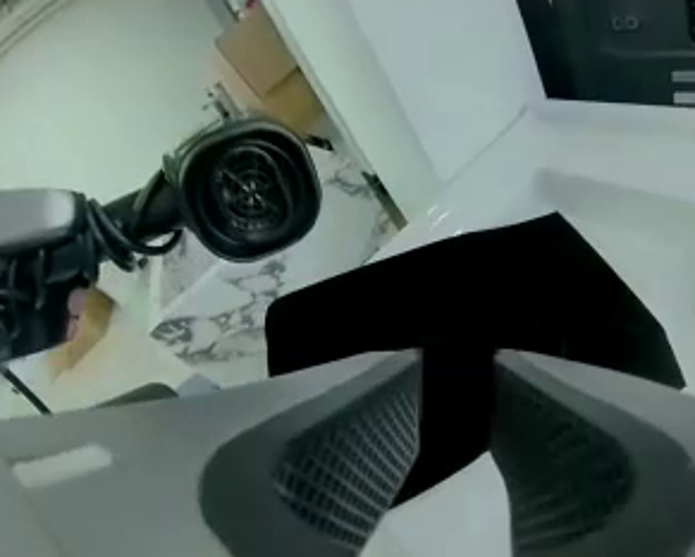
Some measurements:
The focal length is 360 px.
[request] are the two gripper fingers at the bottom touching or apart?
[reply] Apart
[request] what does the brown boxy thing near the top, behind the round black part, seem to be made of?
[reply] It looks like it's made of cardboard.
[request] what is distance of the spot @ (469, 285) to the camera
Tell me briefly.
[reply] 333 millimeters, roughly.
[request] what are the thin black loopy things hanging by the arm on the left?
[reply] They look like cables.
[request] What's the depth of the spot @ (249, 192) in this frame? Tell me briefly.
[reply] The camera is 175 millimeters from the spot @ (249, 192).
